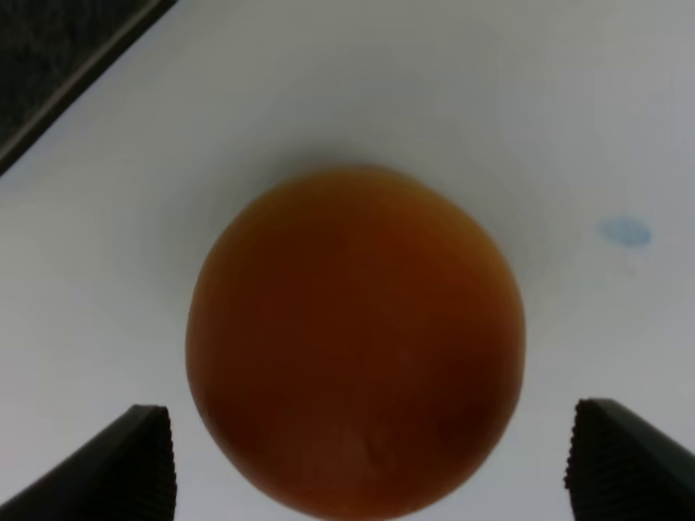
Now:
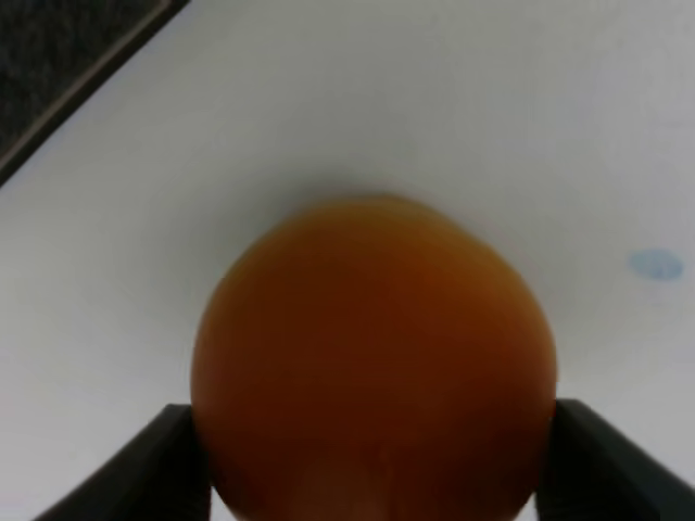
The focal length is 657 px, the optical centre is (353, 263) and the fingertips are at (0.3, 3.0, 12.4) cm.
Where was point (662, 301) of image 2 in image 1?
[632, 266]
